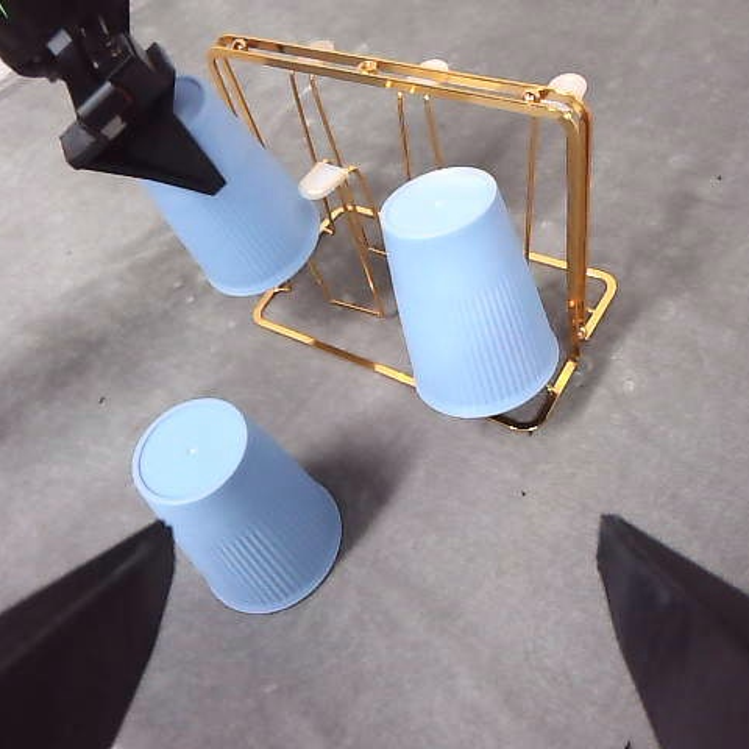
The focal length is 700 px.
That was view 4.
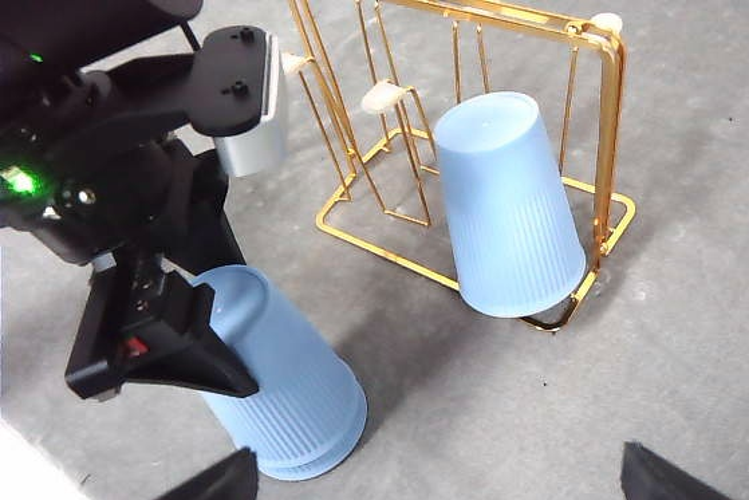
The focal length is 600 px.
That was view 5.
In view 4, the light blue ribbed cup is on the left.
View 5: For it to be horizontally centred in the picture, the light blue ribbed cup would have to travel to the left.
